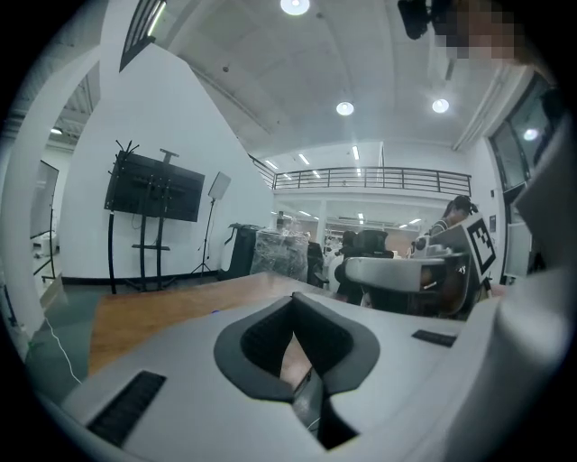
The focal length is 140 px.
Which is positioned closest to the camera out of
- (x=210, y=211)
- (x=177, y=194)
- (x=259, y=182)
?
(x=177, y=194)

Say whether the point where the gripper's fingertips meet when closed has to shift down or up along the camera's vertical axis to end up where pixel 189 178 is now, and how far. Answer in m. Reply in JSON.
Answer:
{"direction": "up", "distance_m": 0.740}

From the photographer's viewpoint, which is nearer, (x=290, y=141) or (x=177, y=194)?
(x=177, y=194)

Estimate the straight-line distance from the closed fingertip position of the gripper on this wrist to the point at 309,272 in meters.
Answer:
2.192

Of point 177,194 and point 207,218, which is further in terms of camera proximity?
point 207,218

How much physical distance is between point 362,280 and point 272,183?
6.137 metres

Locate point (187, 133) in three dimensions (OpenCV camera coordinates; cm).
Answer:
(-155.5, -147.1, 154.7)

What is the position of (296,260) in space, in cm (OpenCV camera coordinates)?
(8.1, 36.6, 159.8)

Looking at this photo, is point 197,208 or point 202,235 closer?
point 197,208

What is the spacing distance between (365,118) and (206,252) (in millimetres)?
6018

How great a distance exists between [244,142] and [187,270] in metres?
6.742

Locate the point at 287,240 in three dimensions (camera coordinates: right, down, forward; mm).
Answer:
(-24, 121, 1506)

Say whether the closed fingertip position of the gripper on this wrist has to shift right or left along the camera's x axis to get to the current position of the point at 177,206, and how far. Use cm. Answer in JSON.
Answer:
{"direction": "left", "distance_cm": 143.1}

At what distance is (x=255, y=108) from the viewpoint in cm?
419.5

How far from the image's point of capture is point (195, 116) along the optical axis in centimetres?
154.8

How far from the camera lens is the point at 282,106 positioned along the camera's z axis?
394.0 centimetres

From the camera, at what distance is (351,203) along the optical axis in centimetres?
454.1

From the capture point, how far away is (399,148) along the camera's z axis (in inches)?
156.79

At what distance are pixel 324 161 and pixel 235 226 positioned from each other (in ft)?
19.707

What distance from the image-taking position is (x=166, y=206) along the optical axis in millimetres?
1301

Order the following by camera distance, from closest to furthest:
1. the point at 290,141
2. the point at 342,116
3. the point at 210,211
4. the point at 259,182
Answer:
the point at 210,211 < the point at 259,182 < the point at 342,116 < the point at 290,141

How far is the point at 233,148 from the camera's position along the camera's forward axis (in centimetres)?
235.8

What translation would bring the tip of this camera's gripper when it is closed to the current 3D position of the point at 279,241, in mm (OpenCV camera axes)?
(-111, 76, 1380)

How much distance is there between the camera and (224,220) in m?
2.441

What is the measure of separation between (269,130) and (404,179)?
5684 mm

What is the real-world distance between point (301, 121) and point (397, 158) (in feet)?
13.716

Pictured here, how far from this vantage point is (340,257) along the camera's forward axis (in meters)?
1.187
